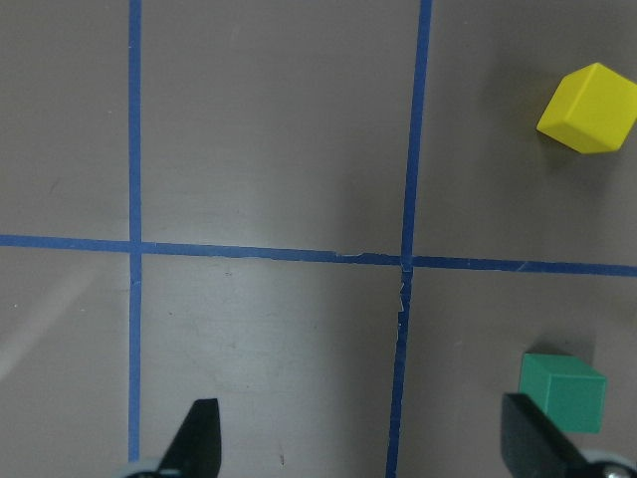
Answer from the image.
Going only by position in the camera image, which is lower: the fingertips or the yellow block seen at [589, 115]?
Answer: In the camera image, the fingertips appear lower than the yellow block seen at [589, 115].
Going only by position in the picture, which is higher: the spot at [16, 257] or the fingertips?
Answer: The spot at [16, 257] is higher in the picture.
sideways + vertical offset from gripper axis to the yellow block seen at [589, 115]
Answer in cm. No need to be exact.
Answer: It's 19 centimeters right and 13 centimeters up.
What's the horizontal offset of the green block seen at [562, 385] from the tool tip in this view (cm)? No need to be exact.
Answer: Should be 18 centimeters right.
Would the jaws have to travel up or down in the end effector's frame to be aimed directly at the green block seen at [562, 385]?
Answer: Move down.
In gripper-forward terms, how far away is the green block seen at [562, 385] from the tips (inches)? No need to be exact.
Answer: 8 inches ahead.
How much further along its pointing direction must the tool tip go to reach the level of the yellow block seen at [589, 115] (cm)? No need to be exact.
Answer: 21 centimeters forward.
